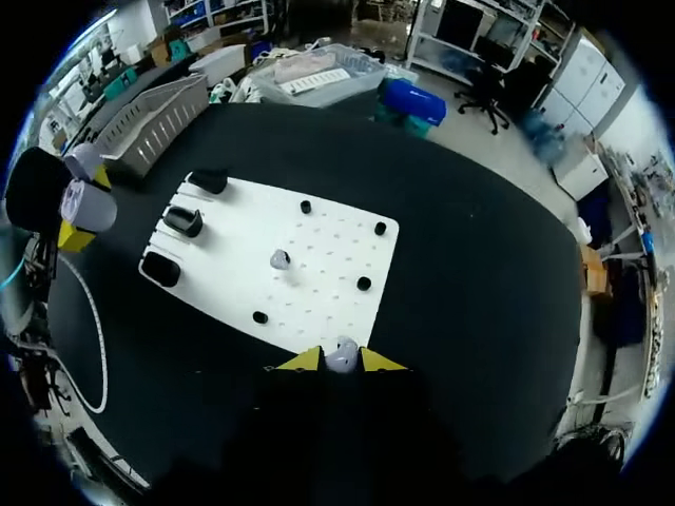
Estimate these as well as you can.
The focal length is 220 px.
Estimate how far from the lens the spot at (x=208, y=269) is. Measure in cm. 20.6
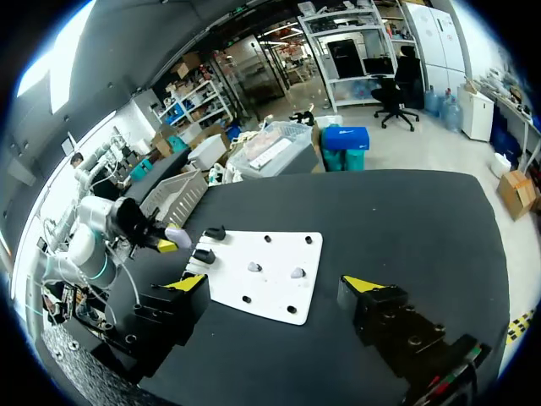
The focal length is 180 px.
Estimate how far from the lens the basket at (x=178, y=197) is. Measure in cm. 50.0
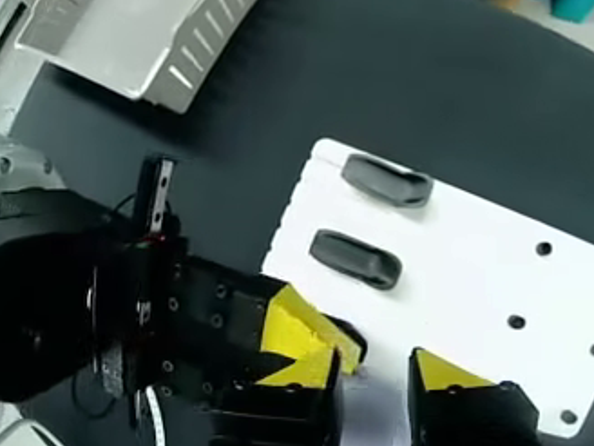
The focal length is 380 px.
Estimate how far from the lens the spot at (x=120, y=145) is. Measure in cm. 38.4
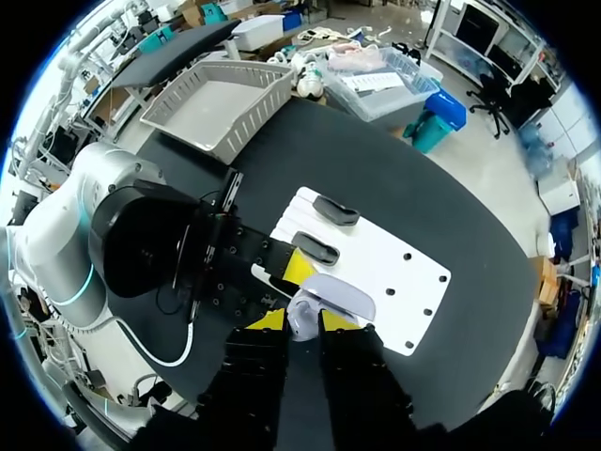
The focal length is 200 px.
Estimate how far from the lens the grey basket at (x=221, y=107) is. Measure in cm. 37.5
